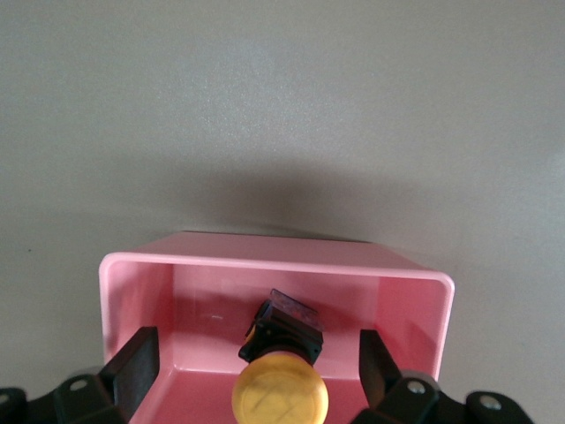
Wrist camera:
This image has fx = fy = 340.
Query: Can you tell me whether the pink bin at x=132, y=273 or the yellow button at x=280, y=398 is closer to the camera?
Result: The yellow button
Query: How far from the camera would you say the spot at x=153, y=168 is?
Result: 198 mm
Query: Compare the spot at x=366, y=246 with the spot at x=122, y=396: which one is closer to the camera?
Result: The spot at x=122, y=396
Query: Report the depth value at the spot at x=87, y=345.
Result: 216 mm
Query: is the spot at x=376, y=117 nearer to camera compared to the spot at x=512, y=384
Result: Yes
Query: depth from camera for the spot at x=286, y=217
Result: 205 mm
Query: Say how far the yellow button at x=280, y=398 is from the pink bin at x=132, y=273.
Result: 84 mm
